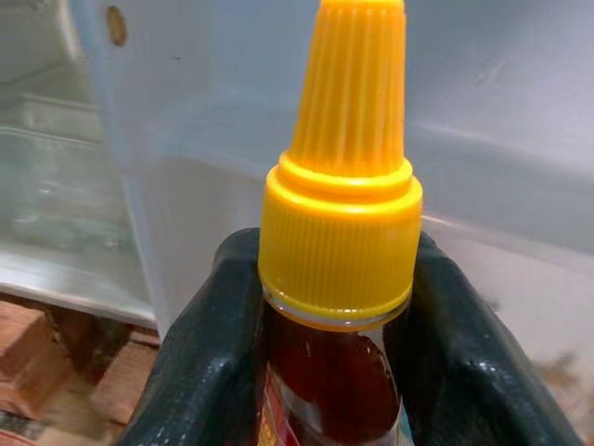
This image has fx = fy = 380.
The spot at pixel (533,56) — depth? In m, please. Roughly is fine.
approximately 0.18 meters
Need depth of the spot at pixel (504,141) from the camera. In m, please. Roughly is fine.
approximately 0.20 meters
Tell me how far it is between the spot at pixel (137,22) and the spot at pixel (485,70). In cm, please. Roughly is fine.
approximately 16 centimeters
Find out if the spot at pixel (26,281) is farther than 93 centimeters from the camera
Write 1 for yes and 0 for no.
0
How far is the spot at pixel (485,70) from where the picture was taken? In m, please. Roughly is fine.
approximately 0.19 meters
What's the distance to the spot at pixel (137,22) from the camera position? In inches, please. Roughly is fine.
approximately 7 inches
